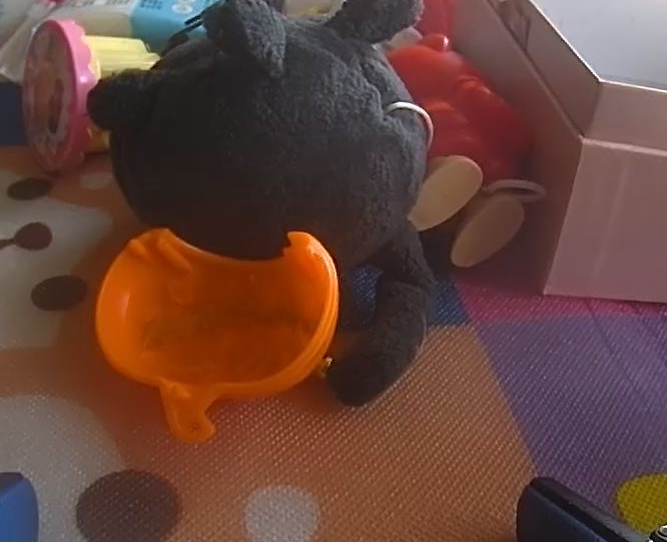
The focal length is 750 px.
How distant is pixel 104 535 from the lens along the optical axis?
0.142 m

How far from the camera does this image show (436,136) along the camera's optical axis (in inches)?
8.30

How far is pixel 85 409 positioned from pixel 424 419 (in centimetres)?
8.1

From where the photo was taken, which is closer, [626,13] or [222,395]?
[222,395]

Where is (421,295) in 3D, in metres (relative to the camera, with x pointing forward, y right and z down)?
(0.190, 0.022, 0.006)

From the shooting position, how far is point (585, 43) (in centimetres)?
36.1

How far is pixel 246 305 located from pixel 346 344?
0.026 metres

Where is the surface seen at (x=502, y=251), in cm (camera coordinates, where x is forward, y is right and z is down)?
(23.5, 5.4, -0.6)

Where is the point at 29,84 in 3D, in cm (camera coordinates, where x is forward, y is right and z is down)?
(25.8, -11.2, -7.1)

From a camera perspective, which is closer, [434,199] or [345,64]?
[345,64]

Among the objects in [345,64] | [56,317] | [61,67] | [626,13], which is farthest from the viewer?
[626,13]

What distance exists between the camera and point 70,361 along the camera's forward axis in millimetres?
183

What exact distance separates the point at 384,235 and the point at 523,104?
0.080 m

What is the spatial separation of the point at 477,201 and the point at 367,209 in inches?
1.97

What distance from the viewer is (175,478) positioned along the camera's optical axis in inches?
6.14

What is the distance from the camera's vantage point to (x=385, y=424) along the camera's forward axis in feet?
0.569

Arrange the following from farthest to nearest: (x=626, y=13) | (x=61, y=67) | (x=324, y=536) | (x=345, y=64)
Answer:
(x=626, y=13)
(x=61, y=67)
(x=345, y=64)
(x=324, y=536)

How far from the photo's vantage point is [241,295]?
17.9 cm

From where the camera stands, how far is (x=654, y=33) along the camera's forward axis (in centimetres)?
35.5

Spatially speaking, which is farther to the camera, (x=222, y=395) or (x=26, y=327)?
(x=26, y=327)

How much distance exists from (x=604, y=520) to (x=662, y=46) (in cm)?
32.4

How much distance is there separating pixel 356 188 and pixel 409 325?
3.5cm

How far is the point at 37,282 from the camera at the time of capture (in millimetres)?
207
